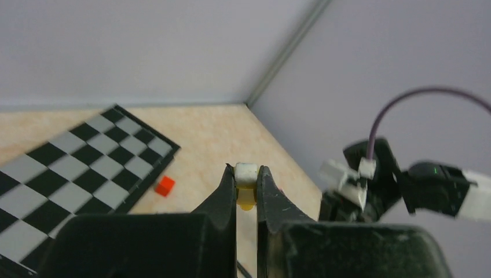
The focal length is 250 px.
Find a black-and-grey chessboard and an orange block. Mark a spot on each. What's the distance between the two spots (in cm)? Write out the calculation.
Black-and-grey chessboard: at (87, 174), depth ~ 37.2 cm
Orange block: at (166, 185), depth ~ 45.5 cm
Offset across the image ~ 9.6 cm
Depth offset = 45.5 - 37.2 = 8.3 cm
Total distance = sqrt(offset across the image**2 + depth offset**2) = sqrt(9.6**2 + 8.3**2) = 12.7 cm
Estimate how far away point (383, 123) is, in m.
0.732
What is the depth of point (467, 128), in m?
0.625
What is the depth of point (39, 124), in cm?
42.5
